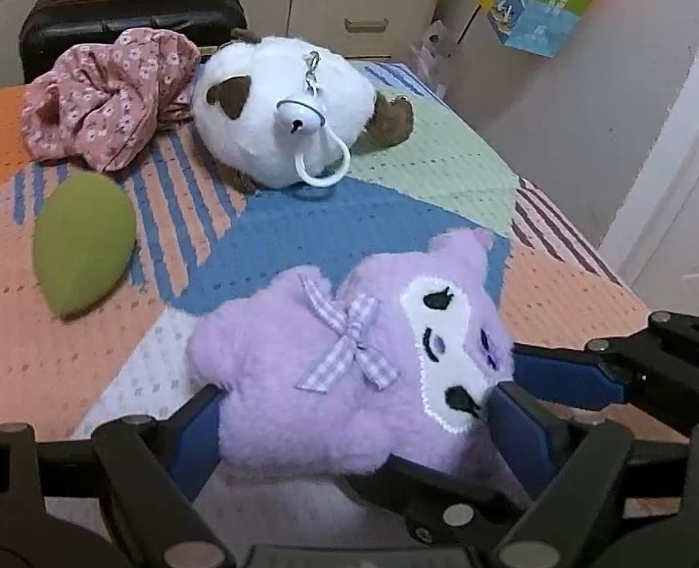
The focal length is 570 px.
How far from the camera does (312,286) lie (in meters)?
0.154

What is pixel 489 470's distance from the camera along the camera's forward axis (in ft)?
0.477

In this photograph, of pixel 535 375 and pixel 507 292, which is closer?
pixel 535 375

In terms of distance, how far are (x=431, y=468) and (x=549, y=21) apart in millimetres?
823

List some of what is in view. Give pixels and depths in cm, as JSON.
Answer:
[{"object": "crumpled floral cloth", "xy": [108, 100], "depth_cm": 25.0}, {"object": "green egg-shaped cushion", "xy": [81, 246], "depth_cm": 19.0}, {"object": "black suitcase", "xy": [131, 16], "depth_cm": 71.7}, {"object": "checked bow", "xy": [328, 365], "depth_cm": 14.0}, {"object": "key clip", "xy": [310, 122], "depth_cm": 22.4}]

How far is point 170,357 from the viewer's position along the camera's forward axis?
0.198 metres

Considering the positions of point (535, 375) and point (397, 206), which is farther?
point (397, 206)

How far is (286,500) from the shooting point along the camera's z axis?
6.66 inches

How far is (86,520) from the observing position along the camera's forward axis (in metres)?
0.145

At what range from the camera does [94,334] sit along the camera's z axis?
0.198 metres

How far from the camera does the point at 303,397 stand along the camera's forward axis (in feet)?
0.452

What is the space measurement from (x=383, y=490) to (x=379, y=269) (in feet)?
0.211

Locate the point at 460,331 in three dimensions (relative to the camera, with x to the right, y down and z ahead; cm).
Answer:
(3.1, 1.3, 16.0)

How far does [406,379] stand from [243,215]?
0.138 meters

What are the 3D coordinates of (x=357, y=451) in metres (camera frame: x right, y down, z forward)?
(0.002, 0.041, 0.137)

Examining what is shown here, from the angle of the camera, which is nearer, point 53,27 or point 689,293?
point 53,27

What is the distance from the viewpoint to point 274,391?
13.8 centimetres

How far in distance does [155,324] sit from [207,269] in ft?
0.114
